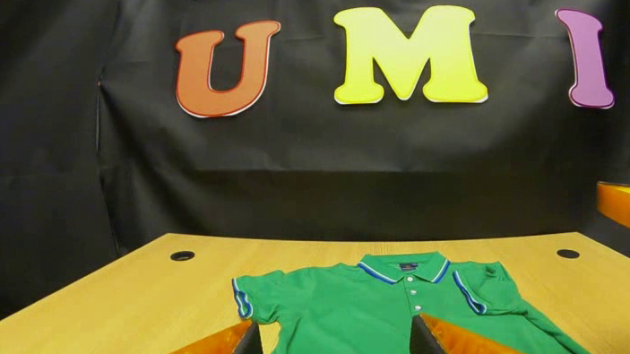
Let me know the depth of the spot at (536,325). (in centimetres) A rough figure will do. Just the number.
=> 25
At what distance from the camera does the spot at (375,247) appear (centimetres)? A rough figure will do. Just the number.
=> 60
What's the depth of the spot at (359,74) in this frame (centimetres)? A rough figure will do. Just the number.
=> 60
